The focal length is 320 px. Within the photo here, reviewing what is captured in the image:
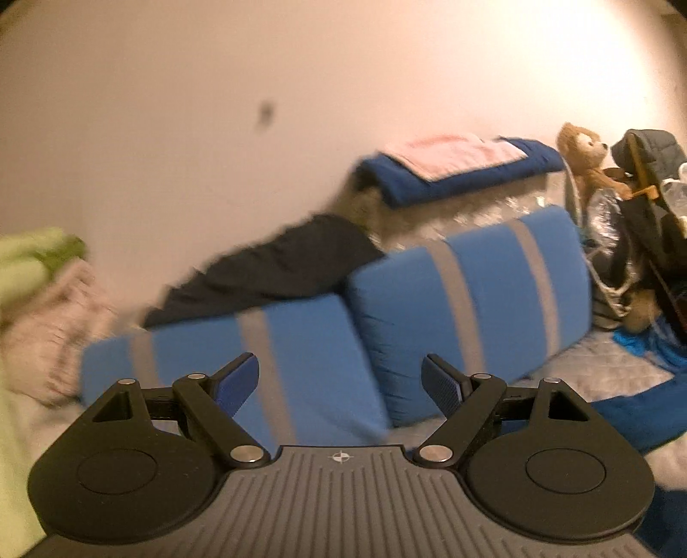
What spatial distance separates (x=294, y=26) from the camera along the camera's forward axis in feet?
1.980

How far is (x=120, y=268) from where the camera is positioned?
66.6 centimetres

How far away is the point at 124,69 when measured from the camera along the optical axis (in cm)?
50.9

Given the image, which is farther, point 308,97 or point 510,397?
point 308,97

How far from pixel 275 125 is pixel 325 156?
0.147 meters

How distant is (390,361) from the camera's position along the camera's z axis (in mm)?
531

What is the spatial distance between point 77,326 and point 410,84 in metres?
1.000

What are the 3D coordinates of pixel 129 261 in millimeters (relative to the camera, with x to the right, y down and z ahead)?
(-542, -59, 669)

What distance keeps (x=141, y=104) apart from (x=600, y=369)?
3.982 ft

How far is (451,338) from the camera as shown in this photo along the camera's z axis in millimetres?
539

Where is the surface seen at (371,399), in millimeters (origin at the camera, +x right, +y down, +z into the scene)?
(51, 204, 532)

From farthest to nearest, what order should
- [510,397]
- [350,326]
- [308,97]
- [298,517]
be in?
1. [308,97]
2. [350,326]
3. [510,397]
4. [298,517]

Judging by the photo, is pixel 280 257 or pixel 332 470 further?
pixel 280 257

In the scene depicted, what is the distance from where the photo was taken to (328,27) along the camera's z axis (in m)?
0.625

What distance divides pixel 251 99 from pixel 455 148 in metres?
0.498

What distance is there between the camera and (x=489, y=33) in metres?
0.717

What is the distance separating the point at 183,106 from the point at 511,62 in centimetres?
101.5

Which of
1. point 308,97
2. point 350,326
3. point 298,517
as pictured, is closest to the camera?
point 298,517

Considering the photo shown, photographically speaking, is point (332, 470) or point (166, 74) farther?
point (166, 74)

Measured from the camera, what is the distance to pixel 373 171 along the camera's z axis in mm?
617

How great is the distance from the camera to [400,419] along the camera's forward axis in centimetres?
53.9

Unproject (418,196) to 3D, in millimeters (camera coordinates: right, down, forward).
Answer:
(144, -166, 569)

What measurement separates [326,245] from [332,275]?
73mm
